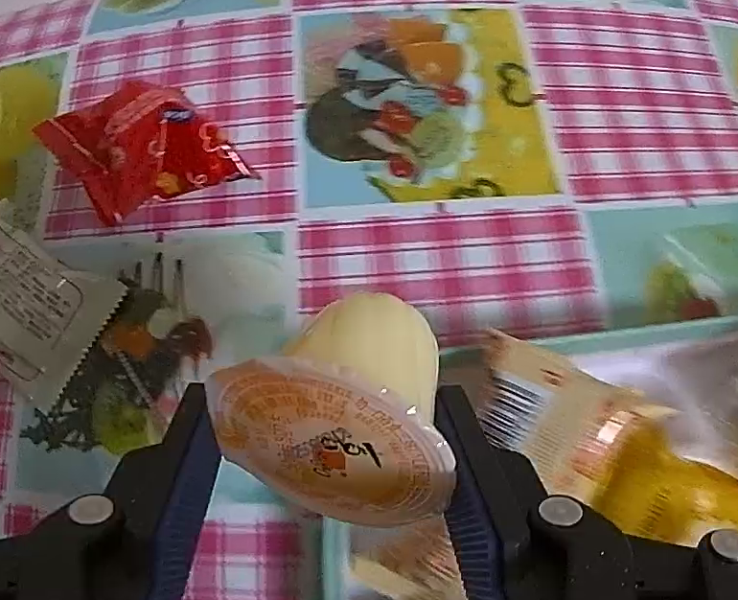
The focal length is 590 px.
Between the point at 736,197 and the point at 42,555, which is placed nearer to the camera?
the point at 42,555

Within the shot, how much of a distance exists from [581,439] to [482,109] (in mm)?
173

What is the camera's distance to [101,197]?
0.684 ft

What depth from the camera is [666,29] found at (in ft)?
0.946

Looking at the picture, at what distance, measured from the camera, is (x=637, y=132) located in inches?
10.53

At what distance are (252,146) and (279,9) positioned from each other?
88 mm

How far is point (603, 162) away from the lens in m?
0.261

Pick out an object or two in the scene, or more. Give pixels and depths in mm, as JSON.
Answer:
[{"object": "white sachet", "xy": [24, 307], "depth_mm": 217}, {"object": "yellow jelly cup", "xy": [357, 413], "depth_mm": 94}, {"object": "red packet", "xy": [141, 149], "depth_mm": 212}]

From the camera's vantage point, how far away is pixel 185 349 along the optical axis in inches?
9.01

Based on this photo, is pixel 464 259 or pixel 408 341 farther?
pixel 464 259

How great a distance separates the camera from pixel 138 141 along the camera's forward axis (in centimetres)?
21.1

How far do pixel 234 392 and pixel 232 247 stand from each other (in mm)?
157

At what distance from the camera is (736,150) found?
265 millimetres

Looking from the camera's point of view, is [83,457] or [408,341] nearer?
[408,341]

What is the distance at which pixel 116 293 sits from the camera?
23.3 cm

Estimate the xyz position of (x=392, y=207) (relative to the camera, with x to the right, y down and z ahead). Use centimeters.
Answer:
(1.0, -4.0, 25.3)

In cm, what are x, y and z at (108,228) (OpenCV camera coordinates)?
(-11.9, -3.1, 25.1)

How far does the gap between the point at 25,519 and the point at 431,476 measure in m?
0.191
